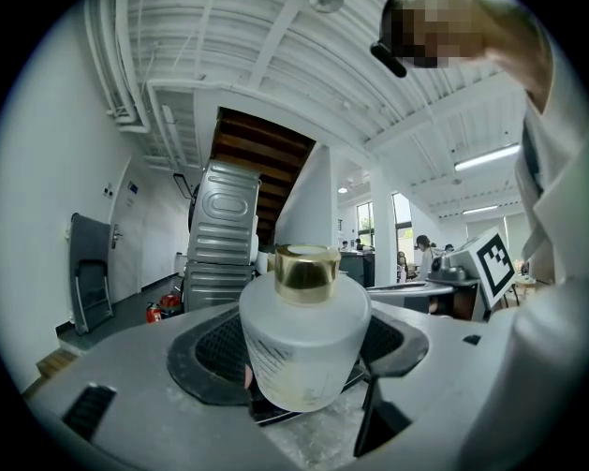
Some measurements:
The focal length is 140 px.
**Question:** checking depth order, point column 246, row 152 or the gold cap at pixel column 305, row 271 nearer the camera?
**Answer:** The gold cap at pixel column 305, row 271.

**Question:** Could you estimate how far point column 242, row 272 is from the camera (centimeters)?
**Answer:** It's roughly 103.9 cm from the lens.

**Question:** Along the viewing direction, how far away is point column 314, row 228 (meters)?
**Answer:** It's roughly 1.708 m from the lens.

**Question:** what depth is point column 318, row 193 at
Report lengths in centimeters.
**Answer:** The camera is 170.1 cm from point column 318, row 193.

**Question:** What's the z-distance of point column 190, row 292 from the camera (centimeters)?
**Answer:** It's 84.0 cm away.

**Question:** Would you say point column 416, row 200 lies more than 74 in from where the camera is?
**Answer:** Yep

